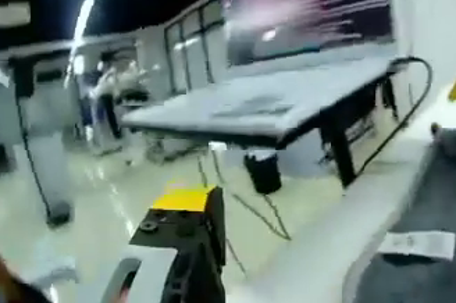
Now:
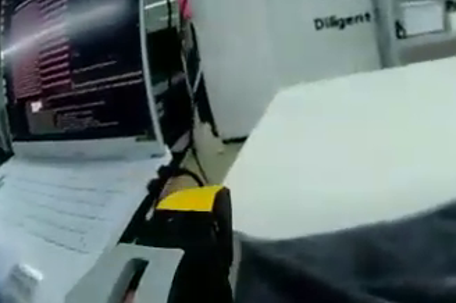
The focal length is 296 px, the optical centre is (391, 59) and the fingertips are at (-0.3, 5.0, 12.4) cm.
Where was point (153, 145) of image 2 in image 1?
[391, 46]
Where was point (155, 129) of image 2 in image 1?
[394, 35]
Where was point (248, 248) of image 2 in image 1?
[449, 132]
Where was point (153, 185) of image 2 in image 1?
[392, 63]
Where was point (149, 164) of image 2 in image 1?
[386, 58]
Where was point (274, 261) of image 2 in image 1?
out of view
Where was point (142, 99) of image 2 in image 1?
[386, 16]
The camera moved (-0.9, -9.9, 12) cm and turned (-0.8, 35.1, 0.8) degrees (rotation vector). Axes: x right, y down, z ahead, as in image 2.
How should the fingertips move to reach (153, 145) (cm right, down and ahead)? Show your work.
In image 1: (391, 46)
Lens distortion: too large to triangulate
Estimated depth ≈ 19.2 cm
Right of the camera ≈ -21.3 cm
Down from the camera ≈ 7.6 cm
From the fingertips = (right, down, depth) - fingertips = (-21.3, 7.6, 19.2) - (-0.3, 5.0, 12.4) = (-21.0, 2.6, 6.8) cm
Between the fingers? no
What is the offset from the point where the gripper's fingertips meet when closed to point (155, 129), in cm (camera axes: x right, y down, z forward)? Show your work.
In image 1: (394, 35)
Lens distortion: too large to triangulate
Estimated depth ≈ 19.4 cm
Right of the camera ≈ -21.0 cm
Down from the camera ≈ 6.2 cm
From the fingertips = (right, down, depth) - fingertips = (-21.0, 6.2, 19.4) - (-0.3, 5.0, 12.4) = (-20.7, 1.2, 7.0) cm
Between the fingers? no
